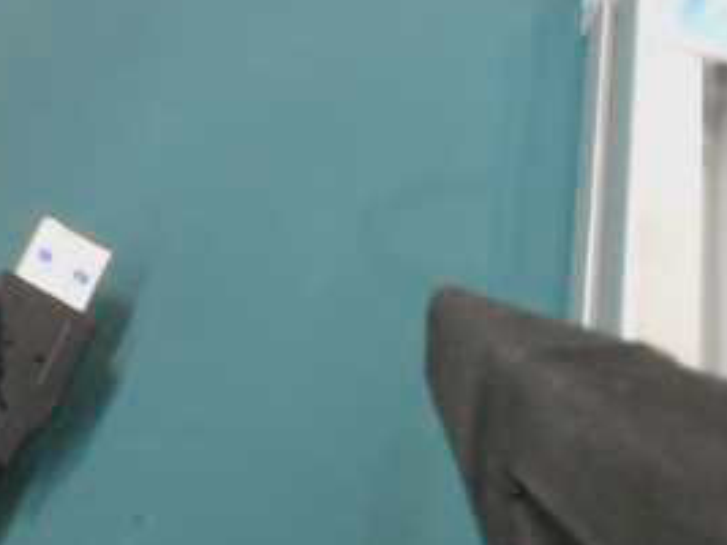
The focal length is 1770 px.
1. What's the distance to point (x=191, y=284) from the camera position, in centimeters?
That's 26.8 centimeters.
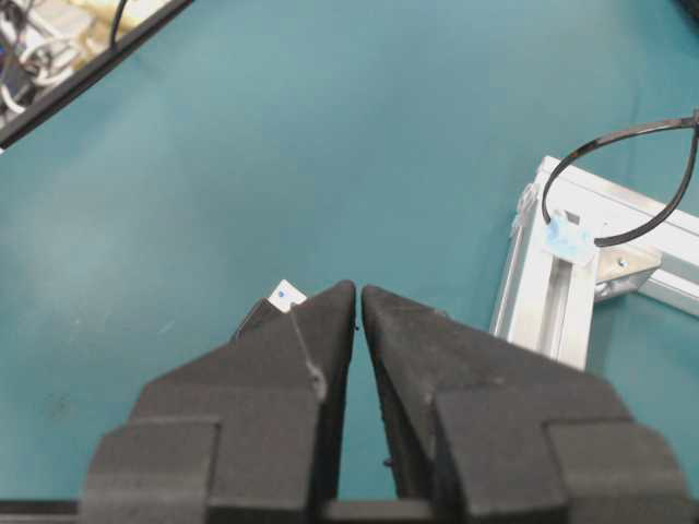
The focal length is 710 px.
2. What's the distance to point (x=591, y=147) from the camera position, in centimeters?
That's 24.6 centimeters.
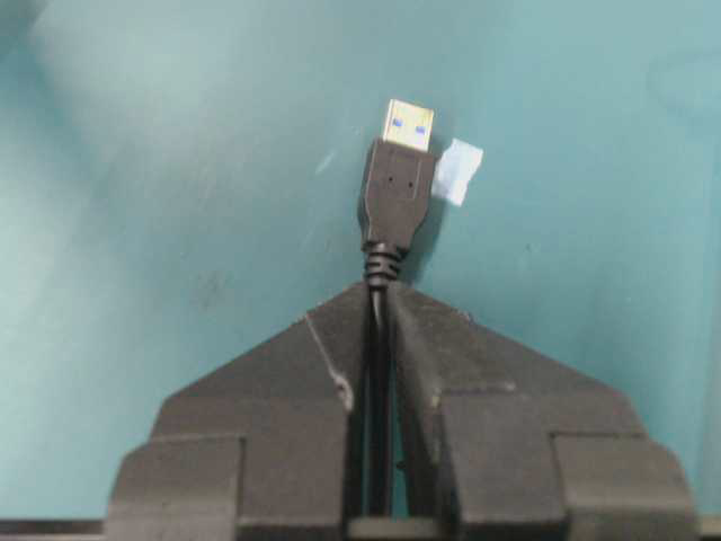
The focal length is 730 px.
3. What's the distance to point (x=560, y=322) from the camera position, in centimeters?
That's 17.3 centimeters.
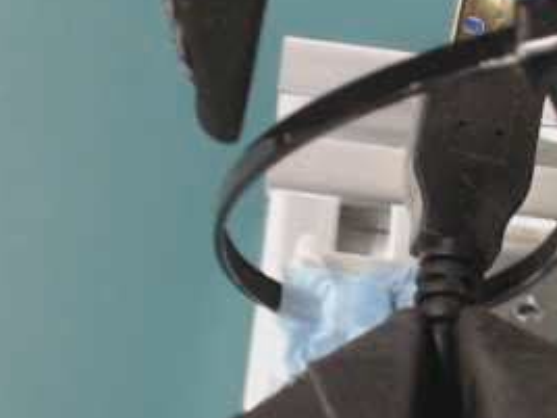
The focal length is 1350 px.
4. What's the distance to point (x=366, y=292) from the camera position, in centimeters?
That's 18.7 centimeters.
